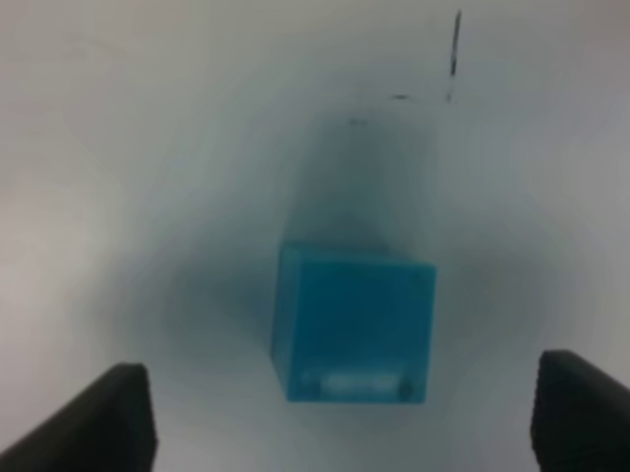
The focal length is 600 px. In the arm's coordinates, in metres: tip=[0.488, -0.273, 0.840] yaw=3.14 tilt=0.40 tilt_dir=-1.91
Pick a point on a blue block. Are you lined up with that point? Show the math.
Blue block: pixel (352, 320)
Spot straight below the gripper: (302, 348)
Error right in the picture ≈ 0.013 m
Error up in the picture ≈ 0.007 m
Picture right, in the arm's axes = (cos(yaw), sin(yaw)) = (cos(3.14), sin(3.14)) = (-1.000, 0.002)
Picture up, in the arm's axes = (-sin(yaw), cos(yaw)) = (-0.002, -1.000)
Move = error right * picture right + error up * picture up = 0.013 * (-1.000, 0.002) + 0.007 * (-0.002, -1.000) = (-0.013, -0.007) m
Goal = tip + move = (0.488, -0.273) + (-0.013, -0.007) = (0.475, -0.280) m
Length of the move = sqrt((-0.013)^2 + (-0.007)^2) = 0.015 m
Lined up (within 0.02 m)? 0.015 < 0.02, so yes
